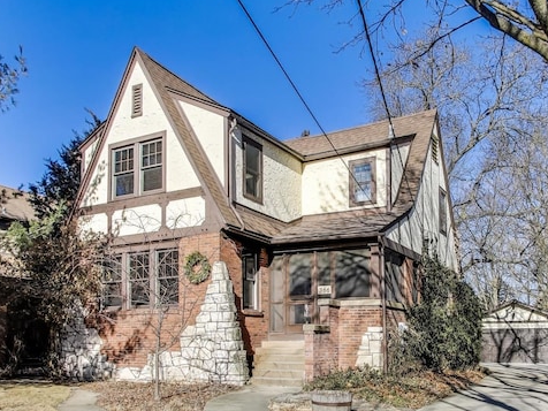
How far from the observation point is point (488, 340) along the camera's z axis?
23.5 m

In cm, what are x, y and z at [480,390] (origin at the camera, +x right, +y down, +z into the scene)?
(452, 406, 1331)

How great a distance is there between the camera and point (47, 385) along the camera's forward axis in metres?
13.4

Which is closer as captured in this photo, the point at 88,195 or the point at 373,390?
the point at 373,390

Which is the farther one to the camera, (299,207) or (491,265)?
(491,265)

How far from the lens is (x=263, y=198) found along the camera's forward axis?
15.8m

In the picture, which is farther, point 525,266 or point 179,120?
point 525,266

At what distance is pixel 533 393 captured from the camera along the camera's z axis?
13.0 meters

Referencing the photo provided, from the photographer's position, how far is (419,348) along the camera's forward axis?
14564 millimetres

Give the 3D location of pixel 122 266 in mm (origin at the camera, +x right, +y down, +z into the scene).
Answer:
(-3886, 1566, 14923)

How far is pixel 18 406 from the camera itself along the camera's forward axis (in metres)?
10.1

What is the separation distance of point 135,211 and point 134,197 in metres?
0.36

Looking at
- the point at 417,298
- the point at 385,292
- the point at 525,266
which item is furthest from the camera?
the point at 525,266

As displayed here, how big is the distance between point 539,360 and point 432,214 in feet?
26.2

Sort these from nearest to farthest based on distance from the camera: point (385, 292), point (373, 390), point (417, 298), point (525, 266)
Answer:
point (373, 390), point (385, 292), point (417, 298), point (525, 266)

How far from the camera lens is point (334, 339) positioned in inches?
518

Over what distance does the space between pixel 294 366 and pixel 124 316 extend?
175 inches

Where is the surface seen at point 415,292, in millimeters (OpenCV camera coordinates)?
(3876, 2410, 16576)

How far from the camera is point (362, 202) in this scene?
668 inches

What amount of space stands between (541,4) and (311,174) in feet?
42.0

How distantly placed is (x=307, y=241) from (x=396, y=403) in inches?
199

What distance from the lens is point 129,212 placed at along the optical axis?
1506 centimetres

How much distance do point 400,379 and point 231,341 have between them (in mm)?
3606
